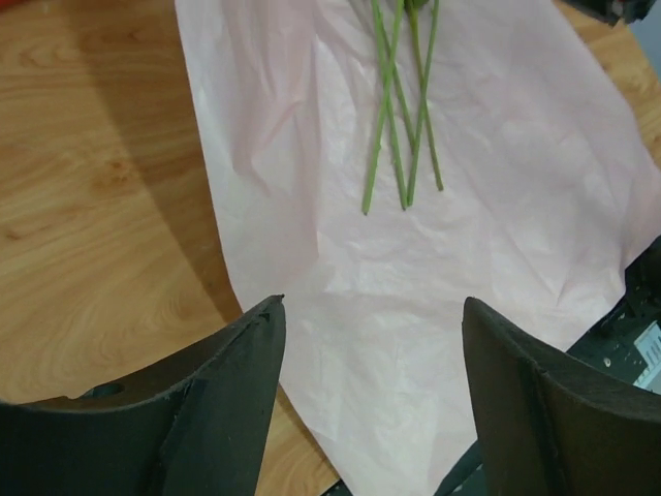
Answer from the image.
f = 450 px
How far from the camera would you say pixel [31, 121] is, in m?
0.327 meters
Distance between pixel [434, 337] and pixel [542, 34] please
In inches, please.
15.9 inches
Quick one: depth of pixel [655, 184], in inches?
19.8 inches
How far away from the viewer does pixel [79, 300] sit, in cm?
30.8 centimeters
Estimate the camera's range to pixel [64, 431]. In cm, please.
4.6 centimeters
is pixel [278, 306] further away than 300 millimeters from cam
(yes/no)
No
